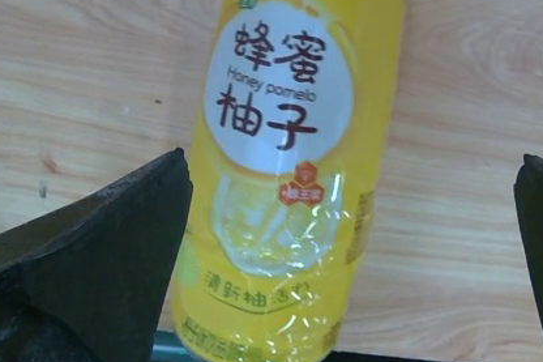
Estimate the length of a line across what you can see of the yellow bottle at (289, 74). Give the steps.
Physical span ~ 5.8 cm
Edges: (212, 60), (393, 93)
Span in the image = sqrt((393 - 212)**2 + (93 - 60)**2) = 184 px
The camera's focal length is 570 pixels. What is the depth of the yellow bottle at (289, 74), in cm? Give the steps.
Depth = focal length * physical span / span in the image = 570 * 5.8 / 184 = 18.0 cm
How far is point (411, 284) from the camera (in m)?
0.266
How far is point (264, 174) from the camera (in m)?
0.175
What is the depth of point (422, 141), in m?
0.237
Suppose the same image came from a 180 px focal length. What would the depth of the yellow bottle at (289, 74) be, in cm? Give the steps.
Depth = focal length * physical span / span in the image = 180 * 5.8 / 184 = 5.7 cm
